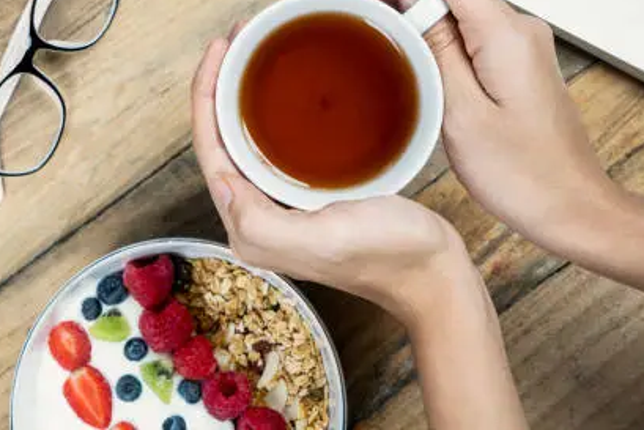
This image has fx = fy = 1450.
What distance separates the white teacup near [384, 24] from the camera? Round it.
24 inches
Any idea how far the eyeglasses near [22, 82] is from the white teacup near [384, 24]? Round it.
8 inches
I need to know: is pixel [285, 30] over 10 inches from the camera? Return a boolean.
true
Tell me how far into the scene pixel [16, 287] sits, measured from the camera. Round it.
28 inches
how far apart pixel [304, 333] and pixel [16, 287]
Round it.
6 inches
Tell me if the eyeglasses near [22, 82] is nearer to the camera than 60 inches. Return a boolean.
true
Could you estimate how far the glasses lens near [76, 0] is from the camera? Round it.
28 inches
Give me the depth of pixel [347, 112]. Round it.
25 inches
